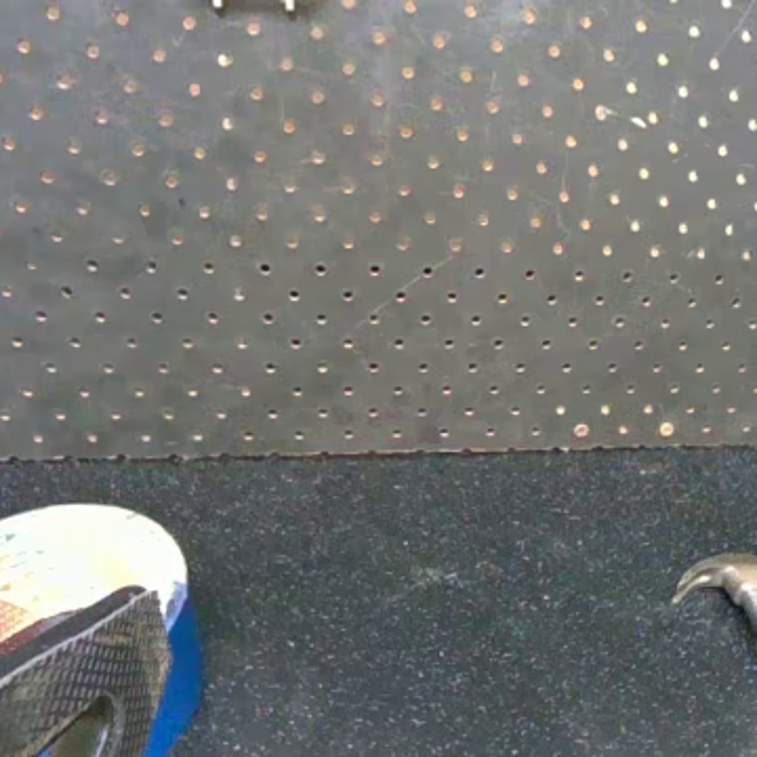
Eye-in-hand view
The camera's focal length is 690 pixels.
As pictured, are the gripper fingers to the right or the left of the pegboard near (350, 223)? Return JSON.
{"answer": "right"}
Is the gripper located left or right of the tape roll near (41, 564) in the camera view? Return JSON.
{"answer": "right"}
To be placed on the pegboard near (350, 223), does the tape roll near (41, 564) have to go down or up in the frame? Return JSON.
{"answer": "up"}
